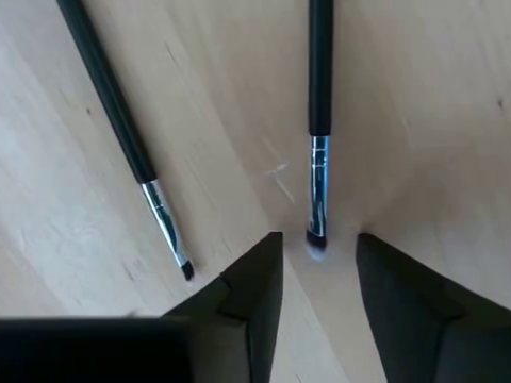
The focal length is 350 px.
Input: The brush at (318, 117) closer than 9.3 centimeters to the fingertips? True or false?
Output: True
